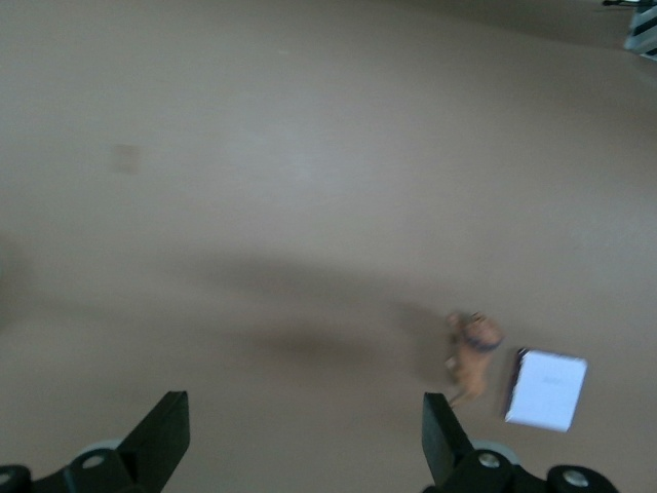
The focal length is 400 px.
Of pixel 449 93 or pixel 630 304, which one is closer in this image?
pixel 449 93

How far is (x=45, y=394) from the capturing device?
0.428 metres

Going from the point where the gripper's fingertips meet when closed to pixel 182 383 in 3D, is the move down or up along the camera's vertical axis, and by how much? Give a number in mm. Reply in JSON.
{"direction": "down", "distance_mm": 84}

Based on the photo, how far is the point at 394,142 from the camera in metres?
0.421

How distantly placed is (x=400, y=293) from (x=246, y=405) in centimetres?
21.2

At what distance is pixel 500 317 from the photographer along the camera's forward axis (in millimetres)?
452

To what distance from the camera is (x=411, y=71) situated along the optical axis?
41.4cm

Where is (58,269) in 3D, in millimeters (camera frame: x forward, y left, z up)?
(414, 288, -20)

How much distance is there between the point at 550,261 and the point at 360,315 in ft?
0.736

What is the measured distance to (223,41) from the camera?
0.399m

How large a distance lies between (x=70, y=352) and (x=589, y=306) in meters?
0.584

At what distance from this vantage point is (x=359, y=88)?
0.413 m

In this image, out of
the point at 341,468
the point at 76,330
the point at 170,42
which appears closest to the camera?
the point at 170,42

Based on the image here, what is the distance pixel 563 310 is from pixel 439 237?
17.2 cm

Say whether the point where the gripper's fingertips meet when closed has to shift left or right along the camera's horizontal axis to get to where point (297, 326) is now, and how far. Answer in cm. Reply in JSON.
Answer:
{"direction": "left", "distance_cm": 2.8}

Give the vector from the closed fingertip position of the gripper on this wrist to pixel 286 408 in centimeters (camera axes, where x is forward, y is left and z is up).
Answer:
(28.3, 4.0, -11.5)

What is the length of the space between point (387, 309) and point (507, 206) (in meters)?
0.174

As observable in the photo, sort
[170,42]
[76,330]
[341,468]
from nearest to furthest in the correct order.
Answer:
[170,42] → [76,330] → [341,468]

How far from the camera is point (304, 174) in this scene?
0.419m

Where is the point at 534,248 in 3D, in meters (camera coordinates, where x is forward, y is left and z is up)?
(0.445, -0.228, 0.003)

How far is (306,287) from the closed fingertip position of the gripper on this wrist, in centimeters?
27.0

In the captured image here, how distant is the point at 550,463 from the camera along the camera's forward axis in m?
0.477

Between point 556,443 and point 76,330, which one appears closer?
point 76,330

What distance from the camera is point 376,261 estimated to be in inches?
17.12

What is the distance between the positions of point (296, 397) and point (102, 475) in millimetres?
366

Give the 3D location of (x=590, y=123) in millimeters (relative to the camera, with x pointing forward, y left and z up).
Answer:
(433, -284, 140)

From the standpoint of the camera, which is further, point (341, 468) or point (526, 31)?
point (341, 468)
